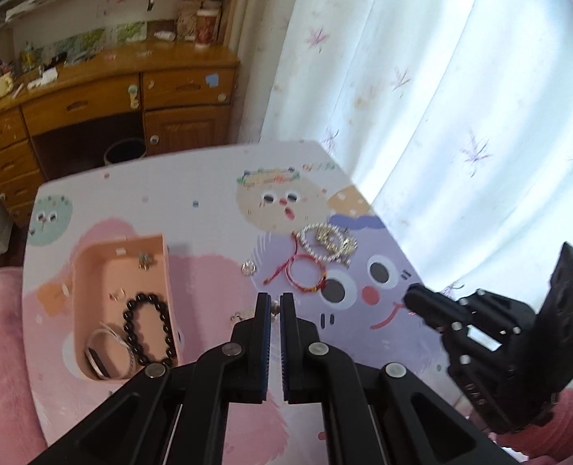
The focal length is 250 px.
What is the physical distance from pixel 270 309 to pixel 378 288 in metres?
0.324

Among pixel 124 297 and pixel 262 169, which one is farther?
pixel 262 169

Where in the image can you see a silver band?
[108, 354]

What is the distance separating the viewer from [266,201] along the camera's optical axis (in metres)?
0.437

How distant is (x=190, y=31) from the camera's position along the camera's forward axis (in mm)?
791

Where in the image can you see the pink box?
(169, 277)

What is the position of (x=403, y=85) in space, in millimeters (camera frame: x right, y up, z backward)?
(224, 276, -374)

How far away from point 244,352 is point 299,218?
0.366 metres

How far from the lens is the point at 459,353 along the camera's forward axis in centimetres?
12.0

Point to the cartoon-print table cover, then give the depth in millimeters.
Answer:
[210,220], 383 millimeters

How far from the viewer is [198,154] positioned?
46.7 centimetres

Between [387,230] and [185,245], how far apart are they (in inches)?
14.68

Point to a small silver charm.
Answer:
(249, 267)

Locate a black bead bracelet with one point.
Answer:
(147, 330)

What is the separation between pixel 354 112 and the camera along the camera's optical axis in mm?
451

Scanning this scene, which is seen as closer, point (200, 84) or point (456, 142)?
point (456, 142)

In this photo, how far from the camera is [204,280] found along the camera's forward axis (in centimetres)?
32.3

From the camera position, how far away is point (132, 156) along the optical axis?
1.006 m

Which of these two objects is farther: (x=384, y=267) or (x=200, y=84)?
(x=200, y=84)

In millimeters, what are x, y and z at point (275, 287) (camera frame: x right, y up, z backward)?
(-16, -77, -343)

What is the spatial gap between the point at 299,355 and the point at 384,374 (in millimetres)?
29

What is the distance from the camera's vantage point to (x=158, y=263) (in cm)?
31.2
